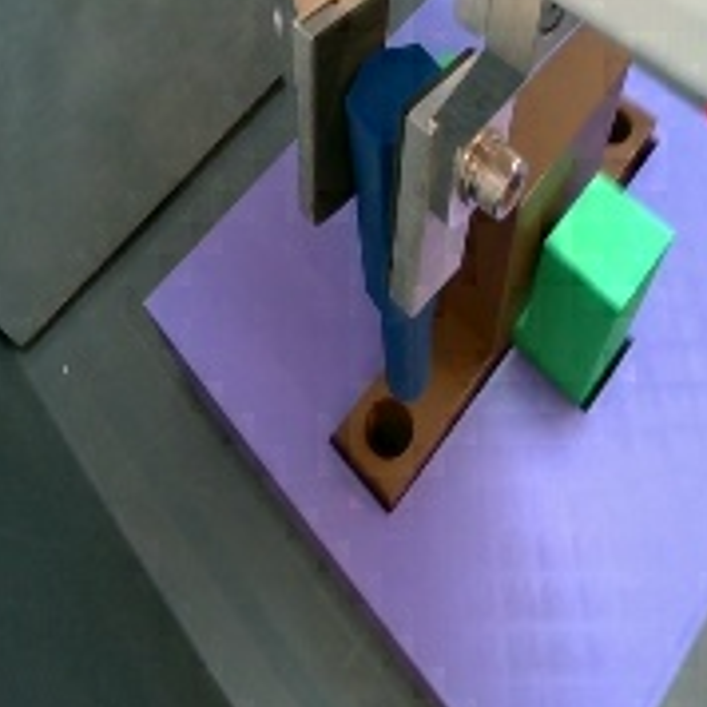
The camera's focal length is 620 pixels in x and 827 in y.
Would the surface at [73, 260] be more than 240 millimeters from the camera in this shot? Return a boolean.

True

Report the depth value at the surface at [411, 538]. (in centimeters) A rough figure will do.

About 23 centimeters from the camera.

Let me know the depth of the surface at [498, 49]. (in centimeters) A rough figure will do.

Somewhere near 10 centimeters.

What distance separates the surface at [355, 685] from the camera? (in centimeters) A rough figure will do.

About 26 centimeters from the camera.

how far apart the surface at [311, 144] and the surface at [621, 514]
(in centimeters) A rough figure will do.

Somewhere around 16 centimeters.

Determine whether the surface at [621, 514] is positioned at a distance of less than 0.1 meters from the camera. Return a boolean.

False

